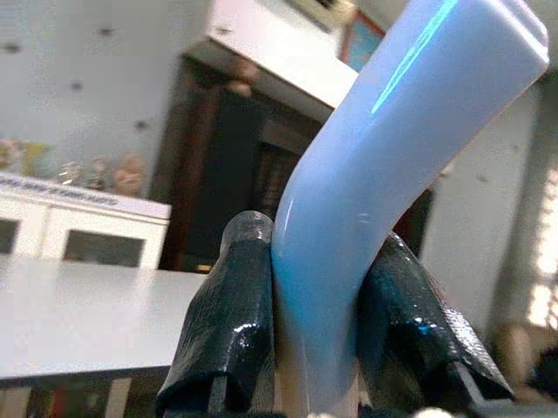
**Range to pixel (342,326)? Round it. Don't use digits.**
Three inches

**What's the z-distance of pixel (303,306) from the camera? Round it. Don't use digits.**
Three inches

**Which lies at a shorter distance from the camera: pixel (44,213) or pixel (355,292)?**
Pixel (355,292)

**i need the depth for pixel (291,248)
Round it. Don't use digits.**
Three inches

